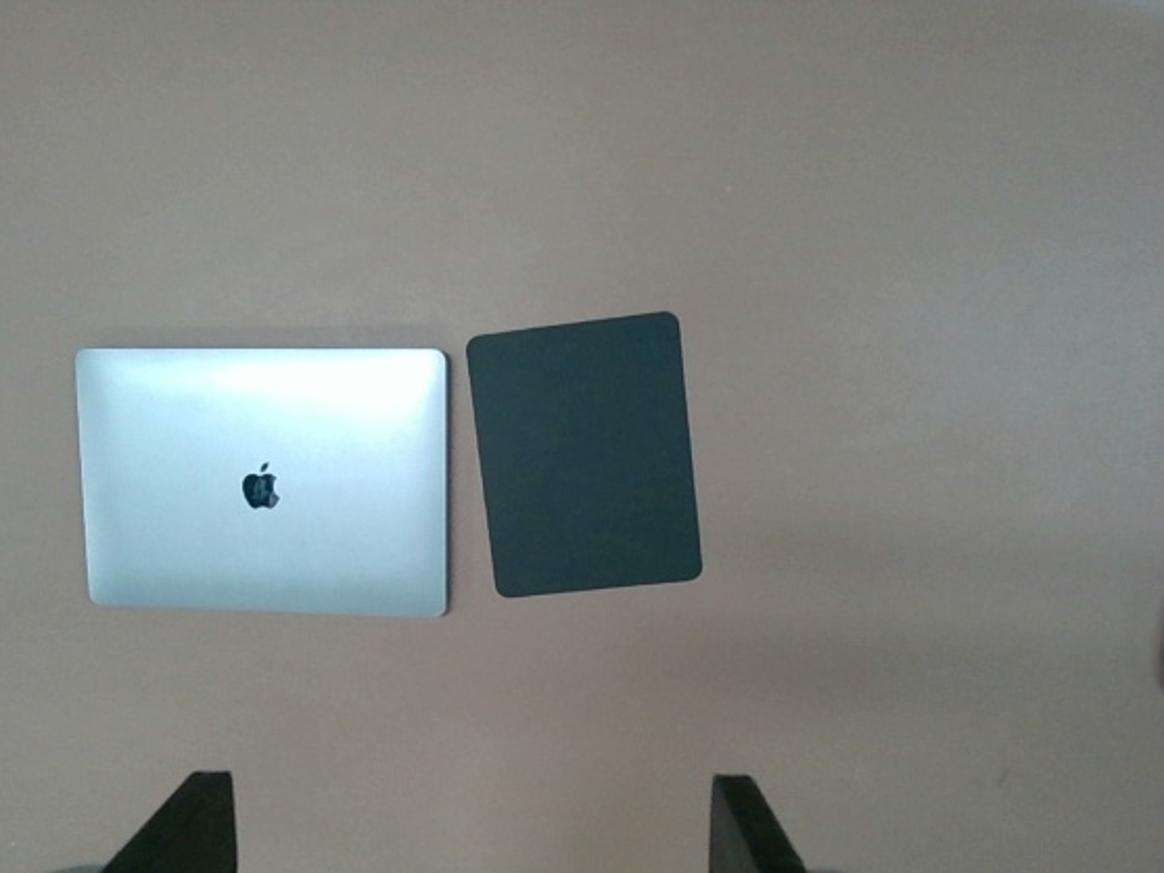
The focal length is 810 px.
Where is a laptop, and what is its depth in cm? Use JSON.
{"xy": [262, 479], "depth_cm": 64.8}
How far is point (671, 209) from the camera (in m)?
0.607
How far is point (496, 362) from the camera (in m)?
0.630
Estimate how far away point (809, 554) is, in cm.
62.9
